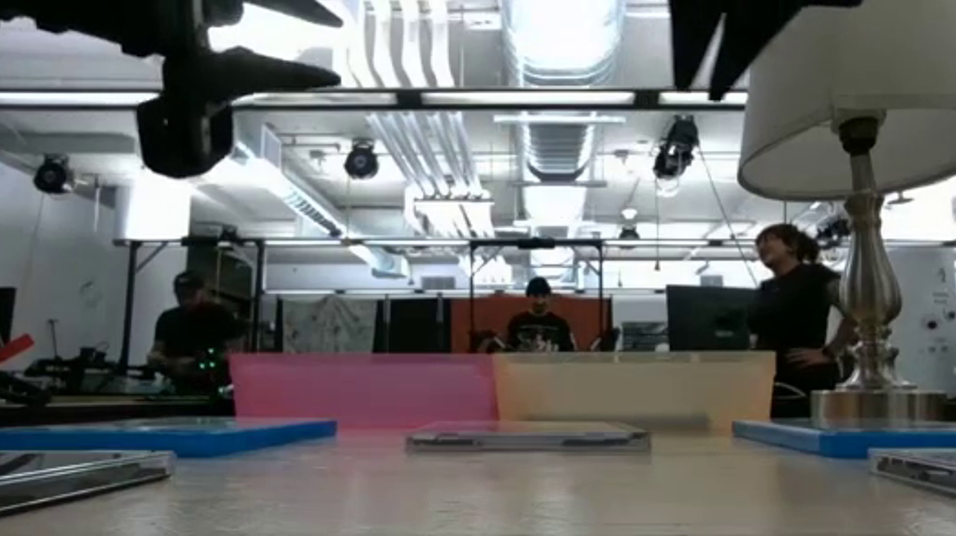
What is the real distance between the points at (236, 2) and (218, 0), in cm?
1.6
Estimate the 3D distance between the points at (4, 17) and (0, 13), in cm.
0.3
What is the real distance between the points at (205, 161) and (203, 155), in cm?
0.6
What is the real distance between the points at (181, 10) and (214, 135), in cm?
8.6
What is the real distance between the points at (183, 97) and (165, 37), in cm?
3.1
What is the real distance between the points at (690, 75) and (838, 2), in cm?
12.4
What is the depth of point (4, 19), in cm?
37.2
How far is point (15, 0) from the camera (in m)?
0.306
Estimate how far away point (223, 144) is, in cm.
39.7
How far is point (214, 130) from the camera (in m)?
0.394
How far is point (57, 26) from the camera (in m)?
0.310
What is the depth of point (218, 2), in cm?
37.9
